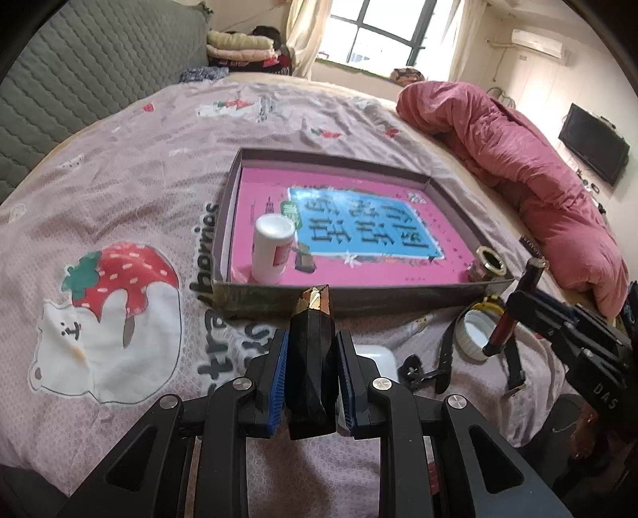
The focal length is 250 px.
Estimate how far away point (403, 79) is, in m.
2.139
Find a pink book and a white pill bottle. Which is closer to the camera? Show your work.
Pink book: pixel (359, 235), depth ≈ 24.7 cm
White pill bottle: pixel (271, 249), depth ≈ 15.7 cm
Depths: 15.7 < 24.7
Answer: white pill bottle
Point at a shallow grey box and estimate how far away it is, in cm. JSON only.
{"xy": [359, 297], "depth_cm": 16.8}
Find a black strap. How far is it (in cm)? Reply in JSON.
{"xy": [447, 355], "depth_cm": 17.2}
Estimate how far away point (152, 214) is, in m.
0.206
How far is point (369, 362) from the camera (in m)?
0.094
